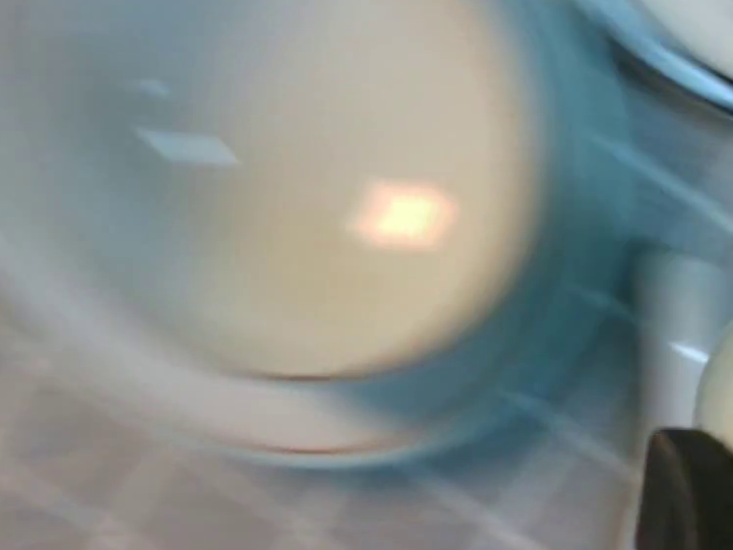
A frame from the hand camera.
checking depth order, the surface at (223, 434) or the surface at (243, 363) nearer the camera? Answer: The surface at (243, 363).
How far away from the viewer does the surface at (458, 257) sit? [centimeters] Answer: 20.4 centimetres.
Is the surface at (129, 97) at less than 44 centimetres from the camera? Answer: Yes.
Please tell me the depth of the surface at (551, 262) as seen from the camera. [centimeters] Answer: 23.9 centimetres.
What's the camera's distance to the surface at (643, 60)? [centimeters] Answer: 23.2 centimetres.
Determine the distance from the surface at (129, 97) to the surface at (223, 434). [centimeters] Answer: 9.7 centimetres.
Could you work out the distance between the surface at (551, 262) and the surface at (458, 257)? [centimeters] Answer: 4.5 centimetres.
